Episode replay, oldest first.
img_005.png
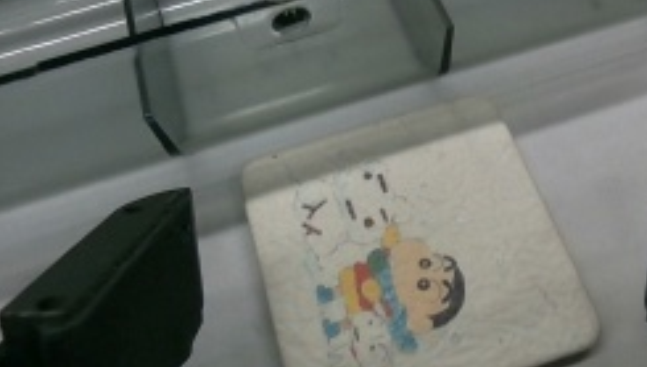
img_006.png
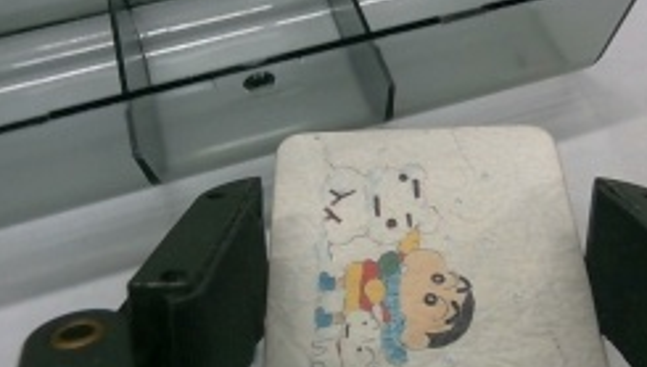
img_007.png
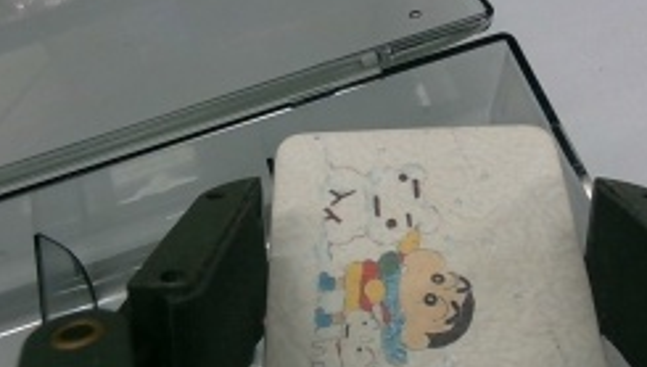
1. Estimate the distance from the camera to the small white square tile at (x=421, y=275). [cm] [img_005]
11.3
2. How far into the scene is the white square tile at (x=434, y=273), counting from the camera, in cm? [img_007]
8.8
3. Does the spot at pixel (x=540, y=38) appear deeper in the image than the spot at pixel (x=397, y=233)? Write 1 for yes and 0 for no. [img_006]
1
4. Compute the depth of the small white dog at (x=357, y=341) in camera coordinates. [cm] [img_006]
8.4
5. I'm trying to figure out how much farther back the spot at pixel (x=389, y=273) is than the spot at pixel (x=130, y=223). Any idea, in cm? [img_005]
3.4
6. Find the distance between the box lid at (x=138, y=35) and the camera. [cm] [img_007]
19.0
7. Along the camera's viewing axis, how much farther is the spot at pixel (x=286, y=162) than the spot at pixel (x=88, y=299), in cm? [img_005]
6.3
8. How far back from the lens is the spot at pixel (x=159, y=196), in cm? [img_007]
15.0
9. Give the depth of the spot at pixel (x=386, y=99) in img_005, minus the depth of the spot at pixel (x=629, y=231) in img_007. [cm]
5.5
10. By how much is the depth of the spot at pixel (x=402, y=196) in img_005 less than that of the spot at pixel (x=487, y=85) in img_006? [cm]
2.9
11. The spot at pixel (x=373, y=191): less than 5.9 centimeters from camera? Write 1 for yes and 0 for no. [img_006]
0
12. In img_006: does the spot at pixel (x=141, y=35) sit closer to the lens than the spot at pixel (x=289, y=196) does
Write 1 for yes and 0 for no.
0
